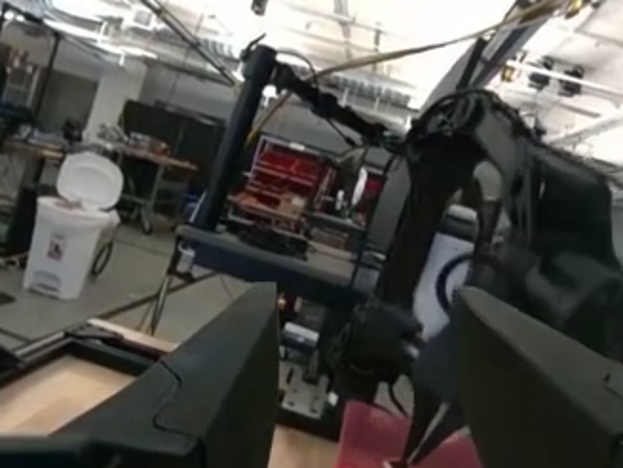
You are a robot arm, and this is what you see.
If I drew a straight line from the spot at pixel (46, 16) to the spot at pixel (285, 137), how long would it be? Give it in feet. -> approx. 8.1 ft
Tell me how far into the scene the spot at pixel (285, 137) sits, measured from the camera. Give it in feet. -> approx. 14.6 ft
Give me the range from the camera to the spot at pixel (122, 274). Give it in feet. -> approx. 13.7 ft
